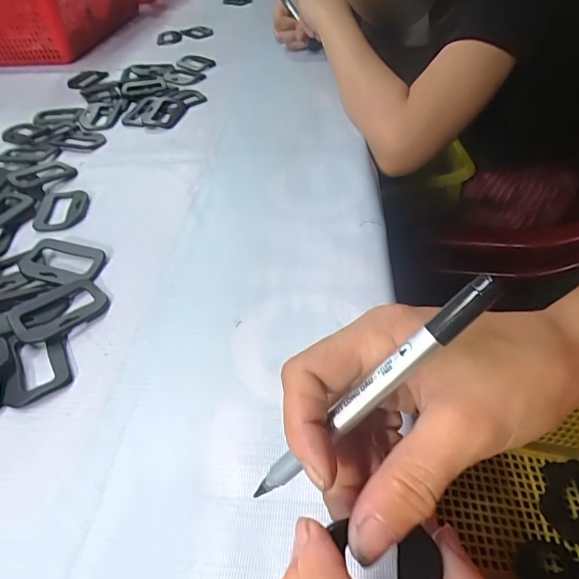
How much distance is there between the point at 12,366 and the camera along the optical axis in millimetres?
278

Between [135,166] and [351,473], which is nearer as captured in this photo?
[351,473]

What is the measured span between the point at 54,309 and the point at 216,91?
0.388 meters

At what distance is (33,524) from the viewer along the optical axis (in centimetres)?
21.7

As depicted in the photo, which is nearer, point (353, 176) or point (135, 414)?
point (135, 414)

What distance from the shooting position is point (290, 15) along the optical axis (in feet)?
2.094

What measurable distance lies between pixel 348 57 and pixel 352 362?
46.2 centimetres

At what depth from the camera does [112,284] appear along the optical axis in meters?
0.334

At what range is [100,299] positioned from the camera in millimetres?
322

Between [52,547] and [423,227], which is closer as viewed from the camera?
[52,547]

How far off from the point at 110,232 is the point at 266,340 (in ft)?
0.615

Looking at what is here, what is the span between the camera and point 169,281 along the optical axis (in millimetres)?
332

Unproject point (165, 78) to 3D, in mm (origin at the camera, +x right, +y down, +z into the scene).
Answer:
(-177, -301, 626)

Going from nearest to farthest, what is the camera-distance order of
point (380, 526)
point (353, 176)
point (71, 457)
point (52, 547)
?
1. point (380, 526)
2. point (52, 547)
3. point (71, 457)
4. point (353, 176)

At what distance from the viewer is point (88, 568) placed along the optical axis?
20.2 cm

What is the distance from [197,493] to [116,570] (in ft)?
0.150

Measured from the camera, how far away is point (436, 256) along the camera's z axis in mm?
625

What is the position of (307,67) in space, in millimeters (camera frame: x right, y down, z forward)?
(26, -317, 623)

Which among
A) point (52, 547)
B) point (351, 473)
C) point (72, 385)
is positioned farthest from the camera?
point (72, 385)

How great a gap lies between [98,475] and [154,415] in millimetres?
40

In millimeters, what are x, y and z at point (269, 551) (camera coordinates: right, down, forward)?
(-9, 119, 201)

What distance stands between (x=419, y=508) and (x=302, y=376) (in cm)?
5.7

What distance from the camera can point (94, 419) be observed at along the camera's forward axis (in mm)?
255
